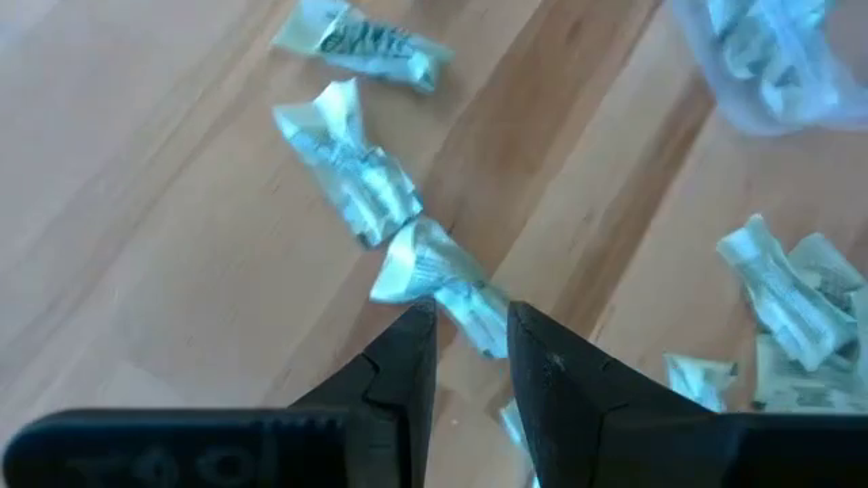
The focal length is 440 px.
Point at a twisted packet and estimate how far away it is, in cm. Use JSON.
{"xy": [366, 183], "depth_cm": 15.2}
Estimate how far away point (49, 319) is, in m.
0.14
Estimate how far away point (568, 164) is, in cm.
17.5
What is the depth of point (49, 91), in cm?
14.3
